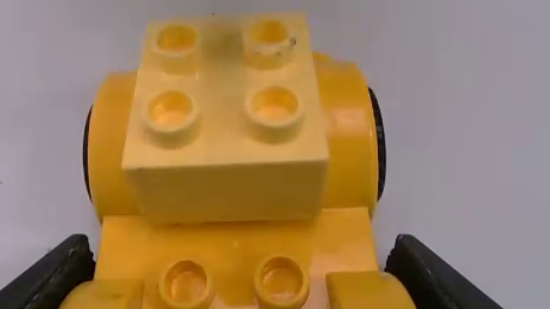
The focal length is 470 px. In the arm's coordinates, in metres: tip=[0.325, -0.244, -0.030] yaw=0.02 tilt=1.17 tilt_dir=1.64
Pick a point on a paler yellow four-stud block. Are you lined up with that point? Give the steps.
Paler yellow four-stud block: at (228, 194)
Going straight down, the gripper lands at: (236, 263)
Gap right in the image ≈ 0.001 m
Gap up in the image ≈ 0.002 m
Image right, in the arm's axes = (cos(yaw), sin(yaw)) = (cos(0.02), sin(0.02)) = (1.000, 0.020)
Image up, in the arm's axes = (-sin(yaw), cos(yaw)) = (-0.020, 1.000)
Move = gap right × image right + gap up × image up = 0.001 × (1.000, 0.020) + 0.002 × (-0.020, 1.000) = (0.001, 0.002) m
New position = tip + move = (0.325, -0.244) + (0.001, 0.002) = (0.326, -0.242) m
Distance to move = √(0.001² + 0.002²) = 0.002 m
Lined up (within 0.02 m)? 0.002 < 0.02, so yes
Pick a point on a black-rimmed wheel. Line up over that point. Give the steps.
Black-rimmed wheel: at (376, 142)
Going straight down, the gripper lands at: (236, 263)
Gap right in the image ≈ 0.028 m
Gap up in the image ≈ 0.014 m
Image right, in the arm's axes = (cos(yaw), sin(yaw)) = (cos(0.02), sin(0.02)) = (1.000, 0.020)
Image up, in the arm's axes = (-sin(yaw), cos(yaw)) = (-0.020, 1.000)
Move = gap right × image right + gap up × image up = 0.028 × (1.000, 0.020) + 0.014 × (-0.020, 1.000) = (0.028, 0.015) m
New position = tip + move = (0.325, -0.244) + (0.028, 0.015) = (0.353, -0.229) m
Distance to move = √(0.028² + 0.015²) = 0.032 m
Lined up already (within 0.02 m)? 0.032 ≥ 0.02, so no
